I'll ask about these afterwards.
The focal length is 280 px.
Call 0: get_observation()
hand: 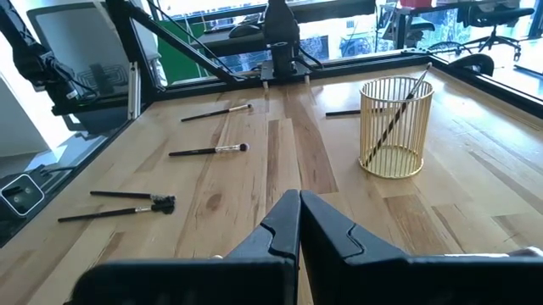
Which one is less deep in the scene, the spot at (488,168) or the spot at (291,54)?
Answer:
The spot at (488,168).
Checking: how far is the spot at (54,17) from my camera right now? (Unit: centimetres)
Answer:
142.1 cm.
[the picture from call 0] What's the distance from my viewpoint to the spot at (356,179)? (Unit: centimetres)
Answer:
34.0 cm.
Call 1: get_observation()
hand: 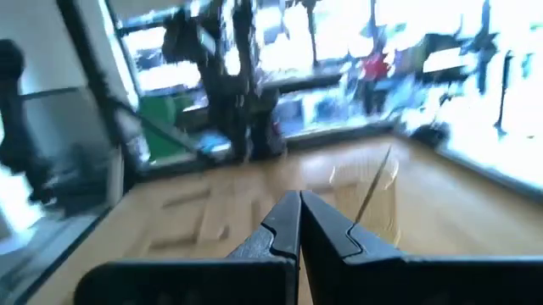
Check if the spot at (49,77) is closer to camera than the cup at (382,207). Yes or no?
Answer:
No.
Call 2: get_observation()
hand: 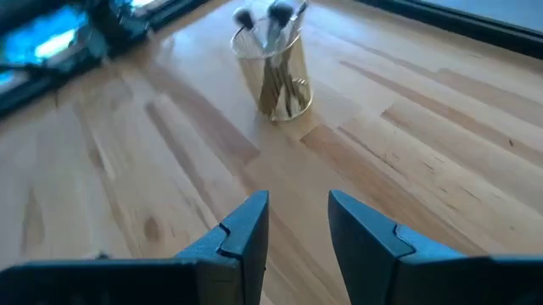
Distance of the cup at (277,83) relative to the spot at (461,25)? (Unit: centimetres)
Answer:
27.2 cm.
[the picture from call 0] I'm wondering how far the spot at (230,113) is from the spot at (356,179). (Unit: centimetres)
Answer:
33.8 cm.
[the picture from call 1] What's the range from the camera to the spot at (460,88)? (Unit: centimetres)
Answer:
302.9 cm.
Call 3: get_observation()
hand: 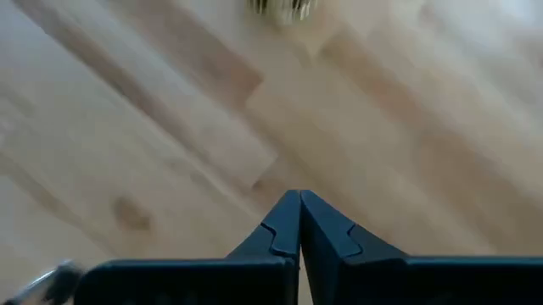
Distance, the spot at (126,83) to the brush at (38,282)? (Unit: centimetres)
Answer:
15.7 cm.
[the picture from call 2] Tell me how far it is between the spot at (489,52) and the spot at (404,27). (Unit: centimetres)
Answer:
11.9 cm.
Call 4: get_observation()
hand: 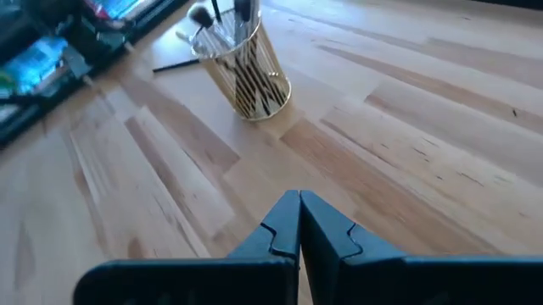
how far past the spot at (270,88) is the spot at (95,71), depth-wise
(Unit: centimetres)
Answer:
25.1 cm.
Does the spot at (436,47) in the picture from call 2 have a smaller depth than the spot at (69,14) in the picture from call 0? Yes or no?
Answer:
Yes.
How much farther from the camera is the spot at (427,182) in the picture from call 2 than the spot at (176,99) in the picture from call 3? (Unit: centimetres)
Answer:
4.7 cm.
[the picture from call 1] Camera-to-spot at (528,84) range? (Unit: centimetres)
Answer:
265.0 cm.
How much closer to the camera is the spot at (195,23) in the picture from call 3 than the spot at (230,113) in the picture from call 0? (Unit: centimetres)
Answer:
35.9 cm.
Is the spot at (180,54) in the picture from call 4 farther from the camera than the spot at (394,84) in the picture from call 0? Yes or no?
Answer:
Yes.
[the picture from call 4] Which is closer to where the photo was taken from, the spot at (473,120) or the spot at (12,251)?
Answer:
The spot at (473,120).
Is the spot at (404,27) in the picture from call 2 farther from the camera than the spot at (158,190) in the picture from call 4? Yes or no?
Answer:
Yes.
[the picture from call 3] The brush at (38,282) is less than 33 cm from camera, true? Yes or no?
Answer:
Yes.
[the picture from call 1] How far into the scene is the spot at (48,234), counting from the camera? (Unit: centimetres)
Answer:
54.3 cm.
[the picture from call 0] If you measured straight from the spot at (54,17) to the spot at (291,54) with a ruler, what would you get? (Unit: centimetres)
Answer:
147.9 cm.
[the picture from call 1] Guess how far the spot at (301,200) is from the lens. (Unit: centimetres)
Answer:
9.2 cm.
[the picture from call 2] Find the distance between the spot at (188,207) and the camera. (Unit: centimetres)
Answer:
31.2 cm.
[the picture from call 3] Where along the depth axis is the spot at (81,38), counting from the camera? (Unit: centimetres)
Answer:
21.6 cm.
